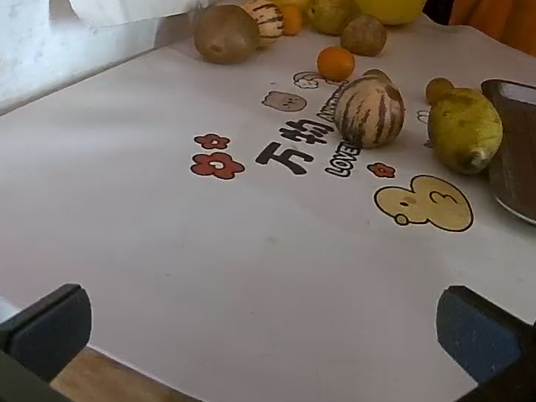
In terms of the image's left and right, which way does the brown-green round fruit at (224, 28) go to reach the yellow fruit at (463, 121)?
right
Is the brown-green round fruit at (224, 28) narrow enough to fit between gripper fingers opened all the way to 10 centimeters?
yep
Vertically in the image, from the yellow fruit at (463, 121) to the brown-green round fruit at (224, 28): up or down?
up
